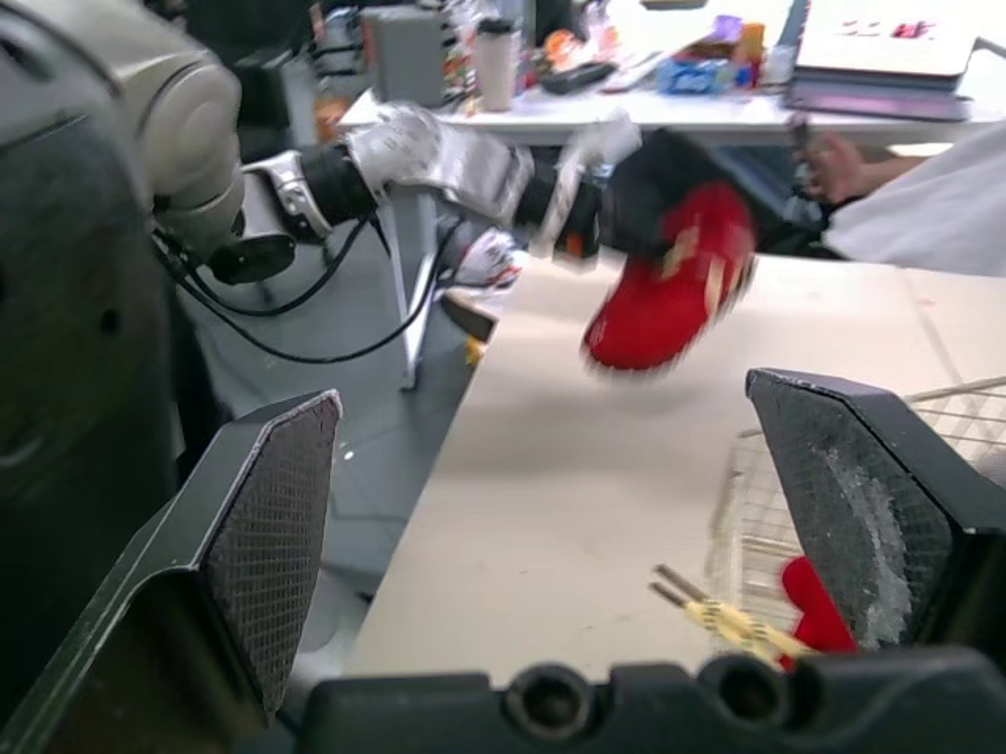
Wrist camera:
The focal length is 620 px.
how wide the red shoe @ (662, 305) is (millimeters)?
Around 63 millimeters
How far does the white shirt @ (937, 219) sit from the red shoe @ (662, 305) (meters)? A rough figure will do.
Around 0.75 meters
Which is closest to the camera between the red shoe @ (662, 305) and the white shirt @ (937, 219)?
The red shoe
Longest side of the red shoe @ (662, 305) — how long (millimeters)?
Around 143 millimeters
